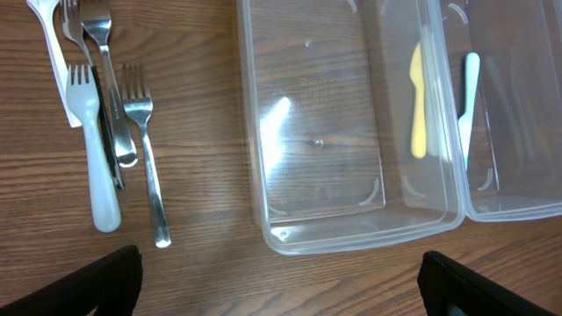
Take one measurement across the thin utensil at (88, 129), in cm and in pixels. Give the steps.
True span ~ 15.7 cm
Endpoints: (76, 66), (109, 231)
Apparent span = sqrt((109 - 76)**2 + (231 - 66)**2) = 168 px
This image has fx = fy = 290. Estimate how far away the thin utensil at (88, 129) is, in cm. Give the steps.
Distance = focal length * true span / apparent span = 290 * 15.7 / 168 = 27.1 cm
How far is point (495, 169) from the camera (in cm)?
39.8
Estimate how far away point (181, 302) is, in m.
0.268
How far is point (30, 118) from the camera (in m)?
0.253
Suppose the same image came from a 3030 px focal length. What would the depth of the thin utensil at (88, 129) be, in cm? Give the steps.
Distance = focal length * true span / apparent span = 3030 * 15.7 / 168 = 283.2 cm
